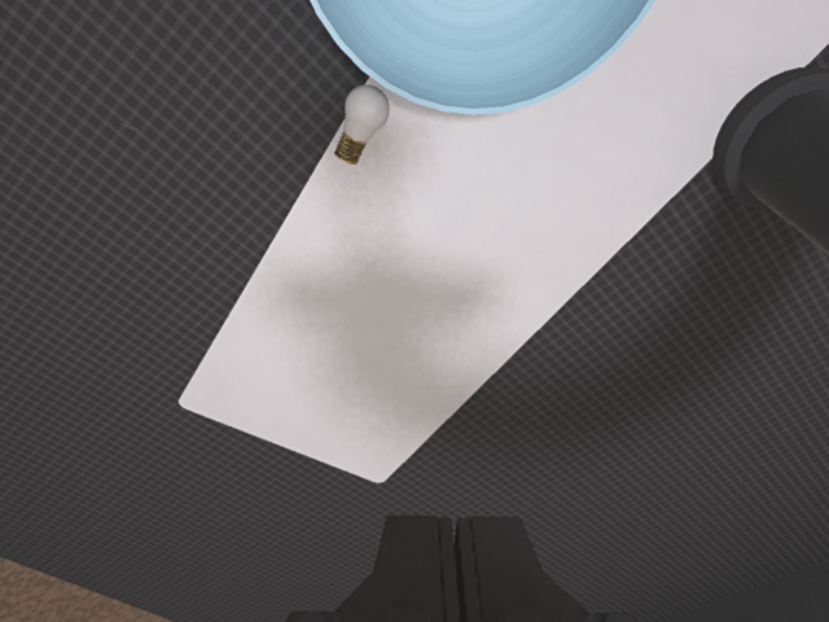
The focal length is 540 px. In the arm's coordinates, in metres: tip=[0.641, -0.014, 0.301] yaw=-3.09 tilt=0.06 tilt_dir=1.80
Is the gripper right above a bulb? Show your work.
Bulb: at (362, 121)
Spot straight below the gripper: (413, 103)
Gap right in the image ≈ -0.031 m
Gap up in the image ≈ -0.004 m
Image right, in the arm's axes = (cos(yaw), sin(yaw)) = (cos(-3.09), sin(-3.09)) = (-0.999, -0.052)
Image up, in the arm's axes = (-sin(yaw), cos(yaw)) = (0.052, -0.999)
Move = gap right × image right + gap up × image up = -0.031 × (-0.999, -0.052) + (-0.004) × (0.052, -0.999) = (0.031, 0.006) m
Target = tip + move = (0.641, -0.014) + (0.031, 0.006) = (0.672, -0.008) m
Length of the move = √(0.031² + 0.006²) = 0.032 m
Lined up (within 0.02 m)? 0.032 ≥ 0.02, so no
